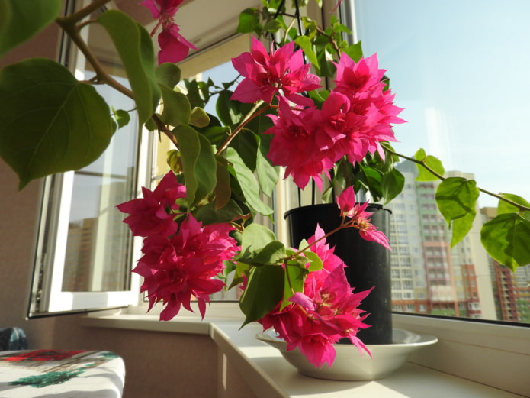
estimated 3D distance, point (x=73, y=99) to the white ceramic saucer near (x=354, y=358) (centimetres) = 49
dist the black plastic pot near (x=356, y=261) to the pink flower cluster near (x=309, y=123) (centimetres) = 32
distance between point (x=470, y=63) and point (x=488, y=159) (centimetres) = 17
